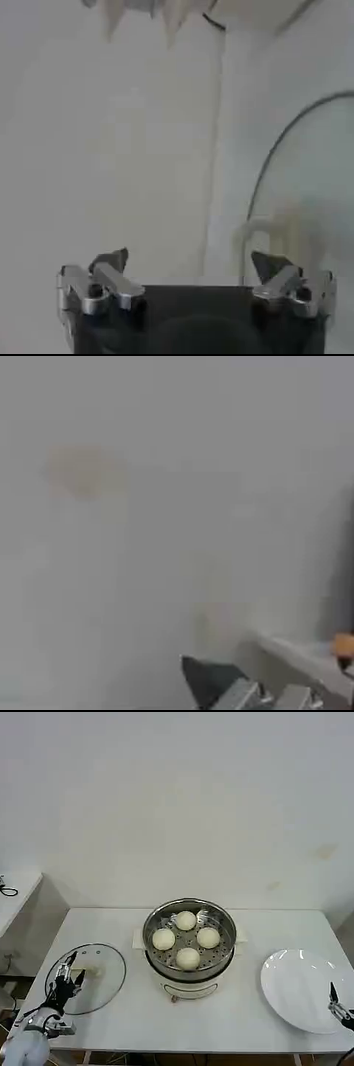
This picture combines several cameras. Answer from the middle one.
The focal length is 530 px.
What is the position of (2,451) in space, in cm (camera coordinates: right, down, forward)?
(-21.8, -10.3, 64.2)

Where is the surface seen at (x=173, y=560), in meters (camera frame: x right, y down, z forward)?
(-0.008, 0.038, 0.744)

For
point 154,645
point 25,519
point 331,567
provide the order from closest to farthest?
point 25,519 < point 154,645 < point 331,567

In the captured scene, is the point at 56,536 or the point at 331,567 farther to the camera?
the point at 331,567

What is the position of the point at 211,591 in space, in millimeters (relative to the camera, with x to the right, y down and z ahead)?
(43, 82, 770)

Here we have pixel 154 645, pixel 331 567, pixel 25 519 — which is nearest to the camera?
pixel 25 519

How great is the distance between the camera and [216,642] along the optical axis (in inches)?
30.82

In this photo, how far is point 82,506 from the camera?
68.8cm

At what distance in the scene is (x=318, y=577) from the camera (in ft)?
2.733

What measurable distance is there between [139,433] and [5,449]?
176 mm

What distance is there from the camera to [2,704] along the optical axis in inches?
25.98

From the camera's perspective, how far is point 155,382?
2.318 ft

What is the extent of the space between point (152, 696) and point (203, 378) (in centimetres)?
43.8

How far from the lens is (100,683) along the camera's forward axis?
72.4cm

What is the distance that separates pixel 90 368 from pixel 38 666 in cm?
39.6

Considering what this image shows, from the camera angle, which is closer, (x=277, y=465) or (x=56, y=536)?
(x=56, y=536)

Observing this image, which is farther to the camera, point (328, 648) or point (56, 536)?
point (328, 648)

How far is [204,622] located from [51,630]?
21.8 cm

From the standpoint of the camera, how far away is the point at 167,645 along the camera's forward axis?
0.755 meters

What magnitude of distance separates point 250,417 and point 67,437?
252mm

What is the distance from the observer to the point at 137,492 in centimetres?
71.4

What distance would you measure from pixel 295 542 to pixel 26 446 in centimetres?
40.4

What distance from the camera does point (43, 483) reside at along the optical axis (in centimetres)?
66.5
